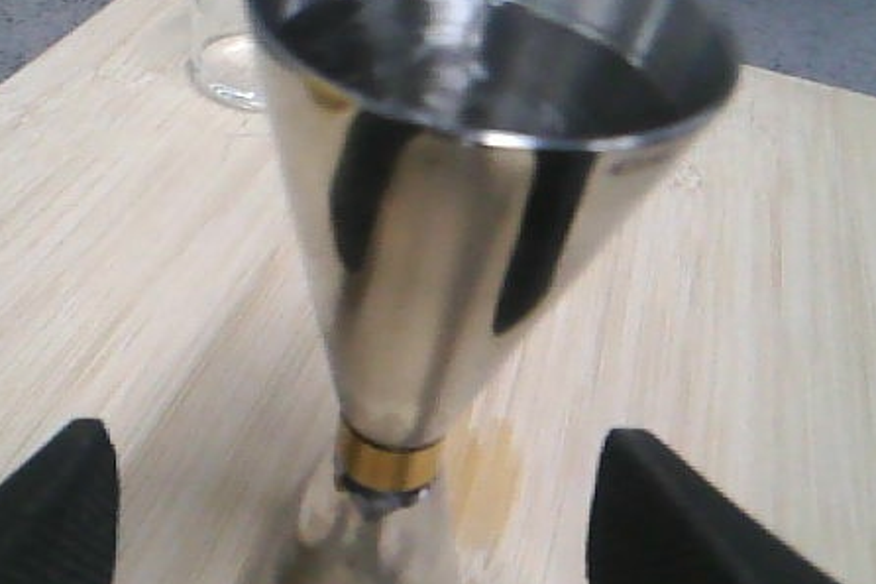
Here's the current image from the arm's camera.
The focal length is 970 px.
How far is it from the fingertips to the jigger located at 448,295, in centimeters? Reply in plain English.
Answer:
Measured from the fingertips, the jigger located at 448,295 is 3.5 cm away.
